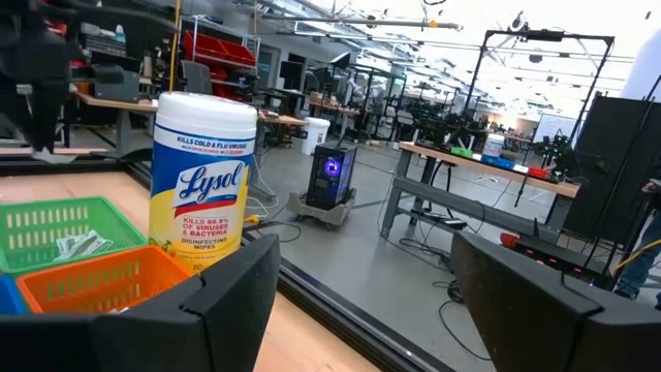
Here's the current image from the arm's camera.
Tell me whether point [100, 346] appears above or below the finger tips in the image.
Point [100, 346] appears below the finger tips in the image.

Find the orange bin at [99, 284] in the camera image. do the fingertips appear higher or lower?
The fingertips are higher in the camera image.

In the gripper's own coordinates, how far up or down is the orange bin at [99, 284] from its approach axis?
Go 14.0 cm down.

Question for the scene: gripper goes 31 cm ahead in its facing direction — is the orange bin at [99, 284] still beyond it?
Nope

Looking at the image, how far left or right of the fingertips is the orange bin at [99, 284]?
From here, 23.0 cm left.

